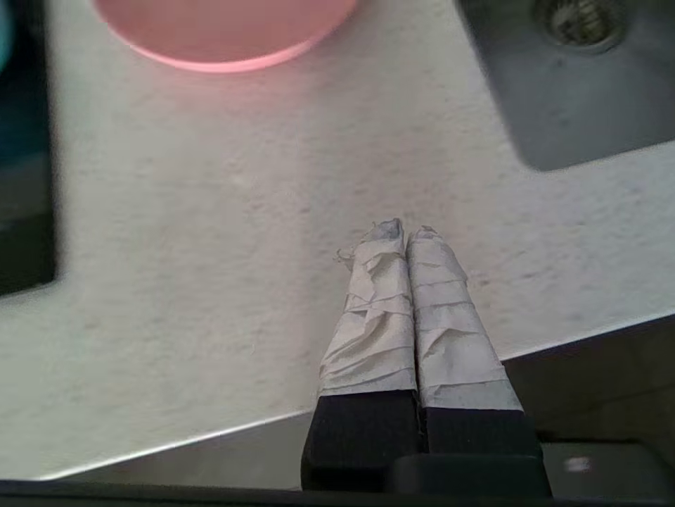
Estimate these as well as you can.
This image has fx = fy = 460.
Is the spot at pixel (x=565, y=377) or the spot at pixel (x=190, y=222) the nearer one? The spot at pixel (x=190, y=222)
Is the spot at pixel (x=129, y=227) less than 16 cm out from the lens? No
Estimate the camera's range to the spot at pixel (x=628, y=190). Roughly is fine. 26 cm
